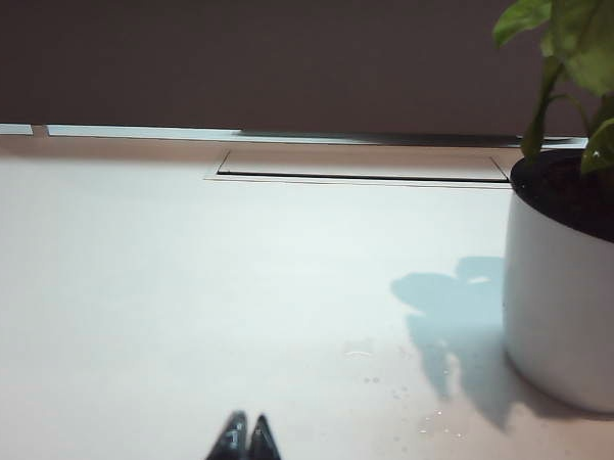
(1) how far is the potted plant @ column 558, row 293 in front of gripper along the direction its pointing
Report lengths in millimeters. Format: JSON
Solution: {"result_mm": 139}
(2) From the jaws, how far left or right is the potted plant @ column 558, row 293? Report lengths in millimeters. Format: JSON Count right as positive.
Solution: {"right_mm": 146}
